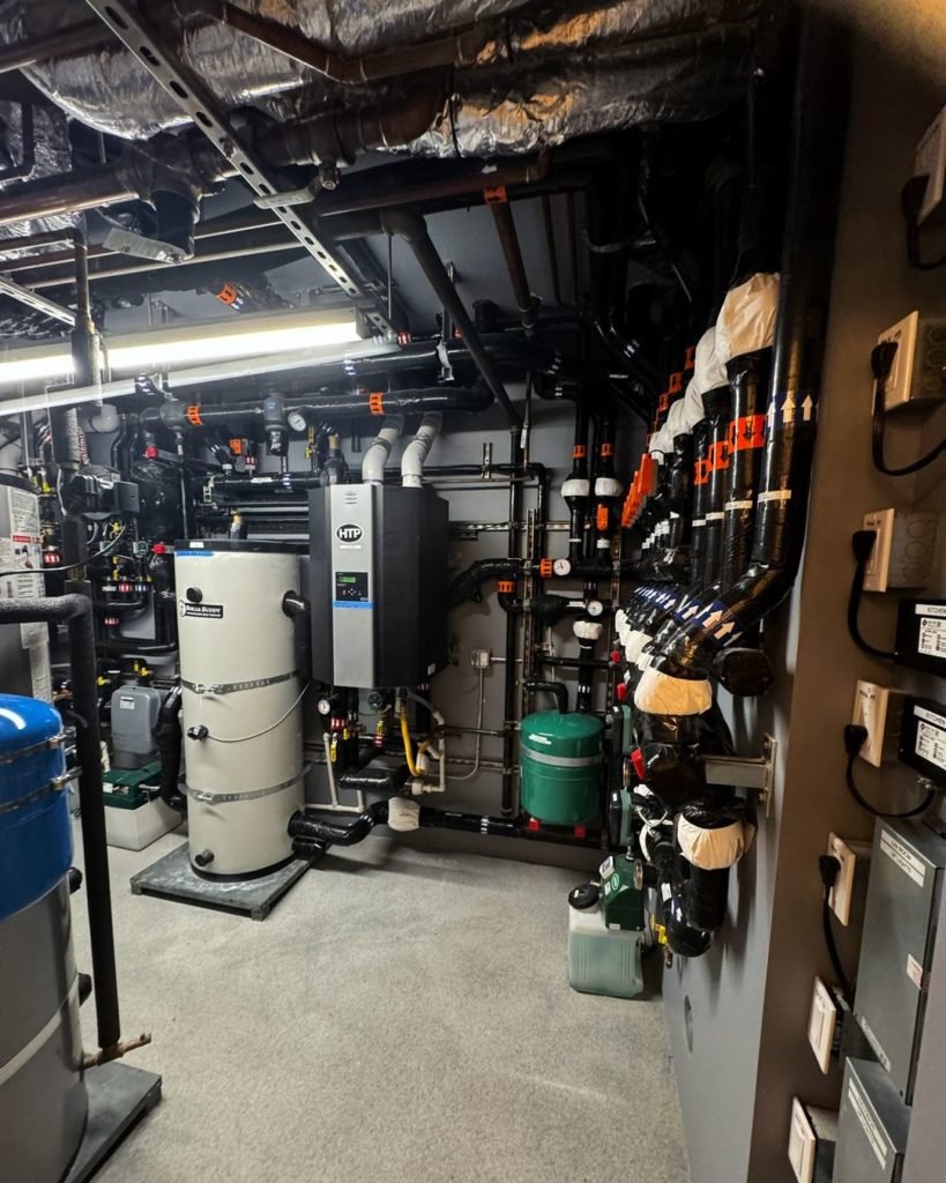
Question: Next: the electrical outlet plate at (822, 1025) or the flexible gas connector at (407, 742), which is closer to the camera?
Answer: The electrical outlet plate

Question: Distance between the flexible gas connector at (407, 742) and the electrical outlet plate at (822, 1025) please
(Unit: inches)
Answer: 56.7 inches

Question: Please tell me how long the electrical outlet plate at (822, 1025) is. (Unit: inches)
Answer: 5.1 inches

